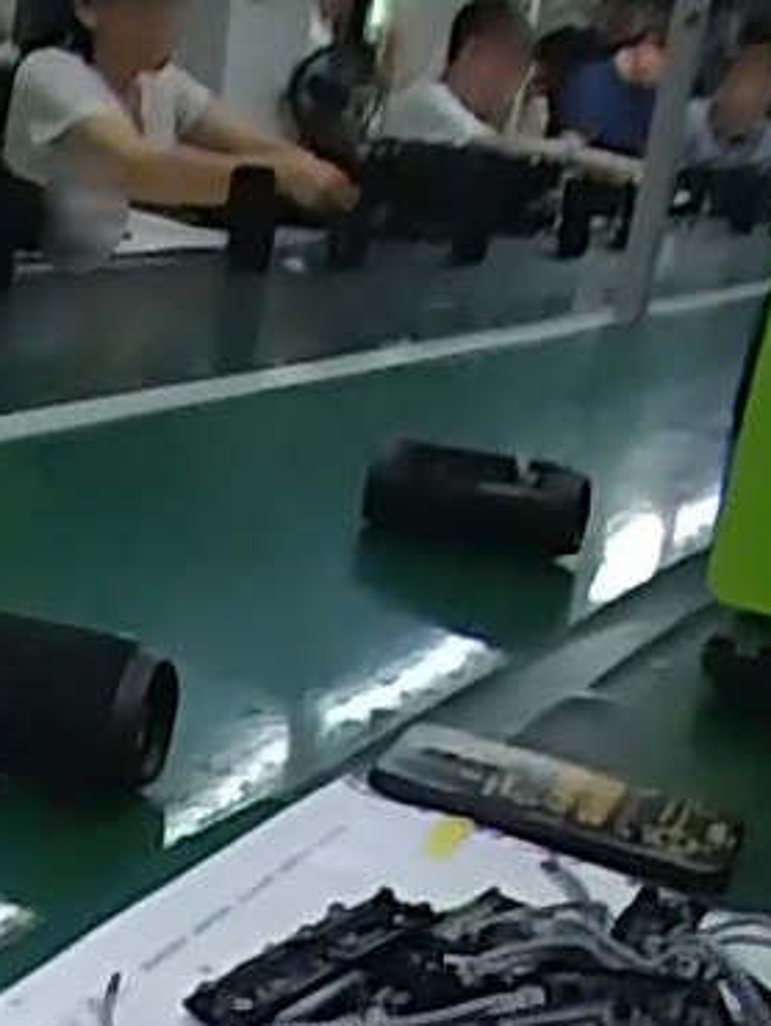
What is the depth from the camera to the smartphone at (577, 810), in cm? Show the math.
Edges: (387, 749), (736, 862)
Actual size across the line of sight ≈ 16.1 cm
Apparent size = √((736 − 387)² + (862 − 749)²) = 367 px
Focal length ≈ 1700 px
Distance = focal length × actual size / apparent size = 1700 × 16.1 / 367 = 74.6 cm
